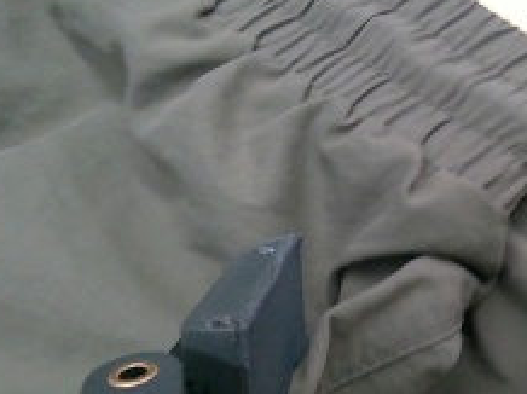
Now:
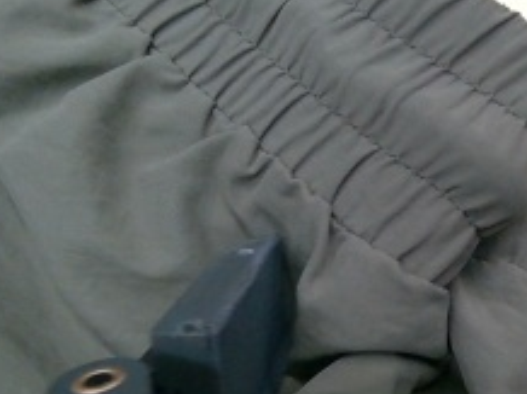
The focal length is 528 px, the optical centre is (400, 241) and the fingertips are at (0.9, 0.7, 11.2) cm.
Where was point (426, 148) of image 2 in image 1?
[494, 117]
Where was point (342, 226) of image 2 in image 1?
[430, 164]
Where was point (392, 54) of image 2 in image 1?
[458, 60]
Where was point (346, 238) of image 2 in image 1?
[436, 172]
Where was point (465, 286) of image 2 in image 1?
[513, 228]
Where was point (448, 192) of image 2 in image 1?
[512, 148]
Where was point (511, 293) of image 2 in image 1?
out of view
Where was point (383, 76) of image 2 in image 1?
[453, 71]
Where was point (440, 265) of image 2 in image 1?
[507, 198]
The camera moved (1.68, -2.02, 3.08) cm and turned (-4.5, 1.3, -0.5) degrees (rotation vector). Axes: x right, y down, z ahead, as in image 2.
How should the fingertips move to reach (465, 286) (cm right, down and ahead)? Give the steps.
Match in image 1: (513, 228)
Lens distortion: small
Corrected for the turn = (513, 228) rotated by (4.5, -1.3, 0.5) degrees = (501, 187)
Shift in y = 187 - 286 = -99 px
Pixels from centre = 187 - 241 = -54 px
Depth = (focal length × move down - pixels from centre × move ahead) / shift = (528 × (-2.02) - (-54) × 3.08) / (-99) = (-1066.56 - (-166.32)) / (-99) = -900.24 / (-99) = 9.1 cm
Right of the camera = (x - centre x) × depth / focal length = (465 - 400) × 9.1 / 528 = 1.1 cm
Down from the camera = (y - centre y) × depth / focal length = (286 - 241) × 9.1 / 528 = 0.8 cm
Offset = (right, down, depth) - fingertips = (1.1, 0.8, 9.1) - (0.9, 0.7, 11.2) = (0.2, 0.1, -2.1) cm
Between the fingers? yes
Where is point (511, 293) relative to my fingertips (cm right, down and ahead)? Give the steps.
Match in image 1: out of view, so can't triangulate
Estimated depth ≈ 8.7 cm
Right of the camera = (x - centre x) × depth / focal length = (511 - 400) × 8.7 / 528 = 1.8 cm
Down from the camera = (y - centre y) × depth / focal length = (293 - 241) × 8.7 / 528 = 0.9 cm
Offset = (right, down, depth) - fingertips = (1.8, 0.9, 8.7) - (0.9, 0.7, 11.2) = (0.9, 0.2, -2.5) cm
Between the fingers? maybe
